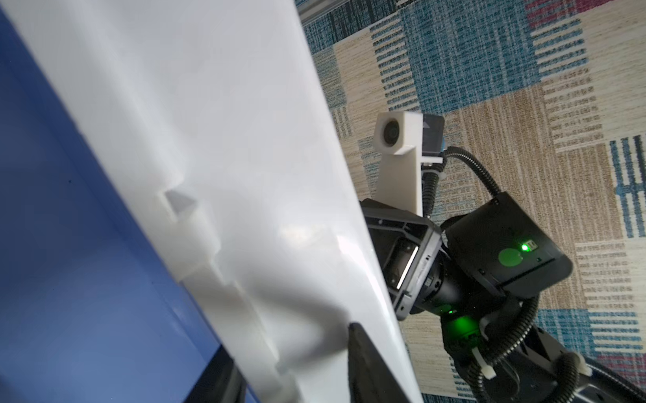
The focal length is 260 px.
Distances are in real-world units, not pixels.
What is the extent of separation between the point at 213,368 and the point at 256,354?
0.49 inches

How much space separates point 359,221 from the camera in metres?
0.084

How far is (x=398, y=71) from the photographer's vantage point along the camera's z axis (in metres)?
0.570

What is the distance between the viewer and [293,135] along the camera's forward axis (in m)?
0.064

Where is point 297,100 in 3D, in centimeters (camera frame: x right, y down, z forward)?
(-0.7, -2.2, 6.1)

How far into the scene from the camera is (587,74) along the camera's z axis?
1.566ft

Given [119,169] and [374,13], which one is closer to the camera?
[119,169]

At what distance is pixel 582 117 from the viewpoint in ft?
1.612

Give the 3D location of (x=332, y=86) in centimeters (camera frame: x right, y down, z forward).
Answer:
(1.8, -25.8, 62.0)

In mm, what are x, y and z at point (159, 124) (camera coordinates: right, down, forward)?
(-33, -15, 49)

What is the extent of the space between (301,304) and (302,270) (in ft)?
0.038

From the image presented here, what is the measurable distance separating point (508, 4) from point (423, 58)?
5.84 inches

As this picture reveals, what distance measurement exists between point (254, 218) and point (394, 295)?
0.129 m

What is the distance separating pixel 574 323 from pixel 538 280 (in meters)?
0.490

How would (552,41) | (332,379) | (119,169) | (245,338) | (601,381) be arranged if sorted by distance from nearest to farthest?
(119,169), (245,338), (332,379), (601,381), (552,41)

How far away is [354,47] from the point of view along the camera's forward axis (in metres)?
0.586

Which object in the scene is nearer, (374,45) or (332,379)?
(332,379)

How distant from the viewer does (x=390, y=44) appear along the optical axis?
0.562 metres

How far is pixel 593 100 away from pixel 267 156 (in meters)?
0.640

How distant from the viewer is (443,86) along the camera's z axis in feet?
1.798

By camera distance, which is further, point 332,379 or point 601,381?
point 601,381

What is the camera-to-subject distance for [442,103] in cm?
55.5

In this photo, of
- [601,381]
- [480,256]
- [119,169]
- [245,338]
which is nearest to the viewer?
[119,169]
